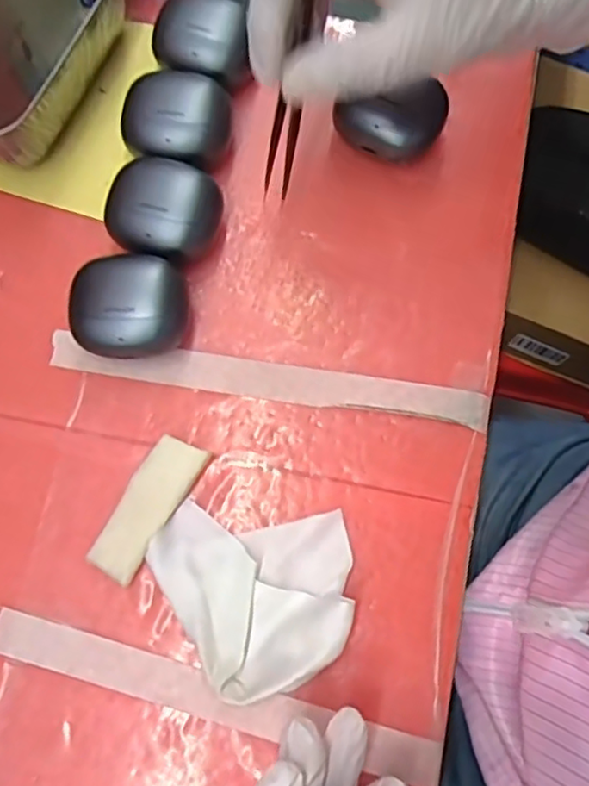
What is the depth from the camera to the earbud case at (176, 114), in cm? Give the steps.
Opposite edges: (120, 120), (231, 120)
True size parallel to the image plane: about 5.9 cm
Size in the image = 231 - 120 = 111 px
Focal length: about 630 px
Depth = focal length * true size / size in the image = 630 * 5.9 / 111 = 33.5 cm
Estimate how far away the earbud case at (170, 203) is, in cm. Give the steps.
Opposite edges: (104, 209), (222, 209)
True size parallel to the image plane: about 6.0 cm
Size in the image = 222 - 104 = 118 px
Depth = focal length * true size / size in the image = 630 * 6.0 / 118 = 32.0 cm
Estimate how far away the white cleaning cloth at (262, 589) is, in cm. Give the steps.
Opposite edges: (146, 563), (352, 563)
True size parallel to the image plane: about 9.1 cm
Size in the image = 352 - 146 = 206 px
Depth = focal length * true size / size in the image = 630 * 9.1 / 206 = 27.8 cm
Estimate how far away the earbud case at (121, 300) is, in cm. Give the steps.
Opposite edges: (68, 306), (188, 306)
True size parallel to the image plane: about 5.9 cm
Size in the image = 188 - 68 = 120 px
Depth = focal length * true size / size in the image = 630 * 5.9 / 120 = 31.0 cm
